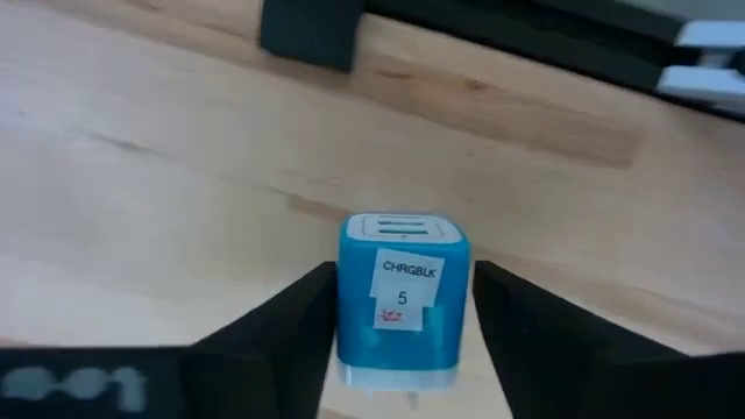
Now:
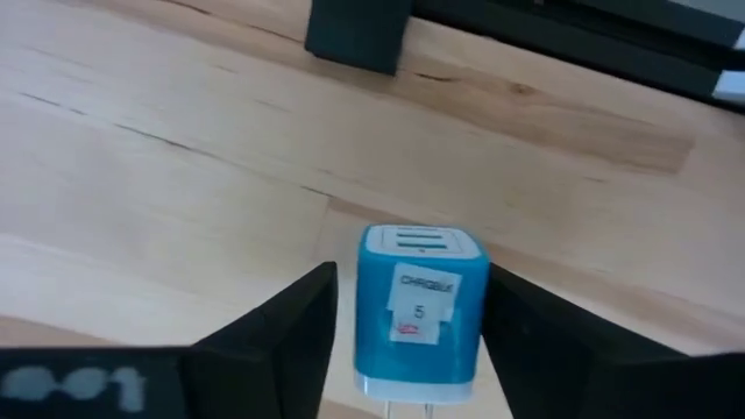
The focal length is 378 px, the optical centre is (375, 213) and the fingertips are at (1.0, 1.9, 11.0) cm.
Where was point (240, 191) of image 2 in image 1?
[203, 194]
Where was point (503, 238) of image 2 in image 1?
[470, 234]
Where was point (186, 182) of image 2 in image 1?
[149, 186]
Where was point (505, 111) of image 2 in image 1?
[462, 107]
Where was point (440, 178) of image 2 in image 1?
[402, 175]
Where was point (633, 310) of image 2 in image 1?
[611, 304]
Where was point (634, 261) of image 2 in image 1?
[599, 254]
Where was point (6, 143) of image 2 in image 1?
out of view
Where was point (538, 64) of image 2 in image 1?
[491, 60]
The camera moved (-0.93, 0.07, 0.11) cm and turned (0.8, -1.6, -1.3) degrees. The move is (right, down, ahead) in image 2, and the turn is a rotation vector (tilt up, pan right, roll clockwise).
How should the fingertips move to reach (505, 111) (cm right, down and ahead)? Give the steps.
Match in image 1: (462, 107)
Lens distortion: small
Without the rotation = (462, 107) rotated by (-0.8, 1.6, 1.3) degrees = (475, 114)
Disparity in x = 475 - 505 = -30 px
Pixels from centre = 475 - 375 = 100 px
Depth = (focal length * move right - pixels from centre * move ahead) / disparity = (378 * (-0.93) - 100 * 0.11) / (-30) = (-351.54 - 11) / (-30) = -362.54 / (-30) = 12.1 cm
Right of the camera = (x - centre x) * depth / focal length = (505 - 375) * 12.1 / 378 = 4.2 cm
Down from the camera = (y - centre y) * depth / focal length = (111 - 213) * 12.1 / 378 = -3.3 cm
From the fingertips = (right, down, depth) - fingertips = (4.2, -3.3, 12.1) - (1.0, 1.9, 11.0) = (3.2, -5.2, 1.1) cm
Between the fingers? no
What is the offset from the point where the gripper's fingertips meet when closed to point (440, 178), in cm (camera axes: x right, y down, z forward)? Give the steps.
Match in image 1: (402, 175)
Lens distortion: small
Without the rotation = (402, 175) rotated by (-0.8, 1.6, 1.3) degrees = (413, 181)
Disparity in x = 413 - 440 = -27 px
Pixels from centre = 413 - 375 = 38 px
Depth = (focal length * move right - pixels from centre * move ahead) / disparity = (378 * (-0.93) - 38 * 0.11) / (-27) = (-351.54 - 4.18) / (-27) = -355.72 / (-27) = 13.2 cm
Right of the camera = (x - centre x) * depth / focal length = (440 - 375) * 13.2 / 378 = 2.3 cm
Down from the camera = (y - centre y) * depth / focal length = (178 - 213) * 13.2 / 378 = -1.2 cm
From the fingertips = (right, down, depth) - fingertips = (2.3, -1.2, 13.2) - (1.0, 1.9, 11.0) = (1.3, -3.1, 2.2) cm
Between the fingers? no
